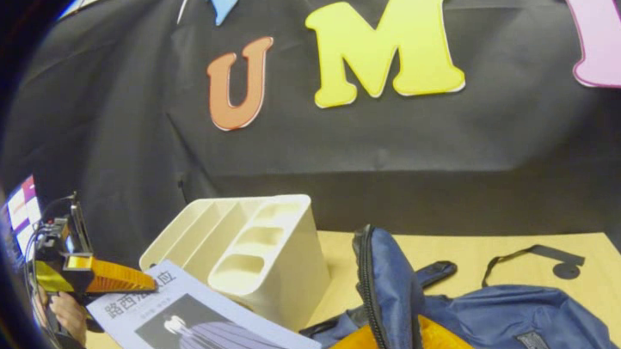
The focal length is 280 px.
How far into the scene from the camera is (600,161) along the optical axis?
0.316 metres

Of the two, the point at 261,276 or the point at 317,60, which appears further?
the point at 317,60

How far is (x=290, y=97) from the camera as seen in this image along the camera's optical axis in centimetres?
72.5

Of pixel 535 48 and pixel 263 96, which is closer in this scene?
pixel 535 48

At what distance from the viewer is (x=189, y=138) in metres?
0.943

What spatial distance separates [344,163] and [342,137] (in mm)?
69

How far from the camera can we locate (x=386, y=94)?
0.567 m

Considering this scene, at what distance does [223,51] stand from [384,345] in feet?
3.157

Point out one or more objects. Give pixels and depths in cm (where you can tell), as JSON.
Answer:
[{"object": "bookshelf", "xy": [249, 258], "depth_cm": 40.1}, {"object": "wooden table", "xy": [610, 267], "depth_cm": 26.4}, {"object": "blue schoolbag", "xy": [543, 344]}]

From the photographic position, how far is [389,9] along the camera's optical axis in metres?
0.517

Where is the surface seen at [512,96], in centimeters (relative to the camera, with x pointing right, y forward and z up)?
(34.8, 40.5, 18.0)

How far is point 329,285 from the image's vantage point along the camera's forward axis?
0.494m

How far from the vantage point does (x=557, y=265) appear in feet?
1.118

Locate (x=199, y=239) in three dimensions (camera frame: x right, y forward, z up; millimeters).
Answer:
(-236, 539, -136)

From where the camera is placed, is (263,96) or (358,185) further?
(263,96)

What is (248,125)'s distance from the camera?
83.3cm

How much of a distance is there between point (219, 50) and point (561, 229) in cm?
110.5

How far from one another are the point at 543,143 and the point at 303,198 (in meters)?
0.457
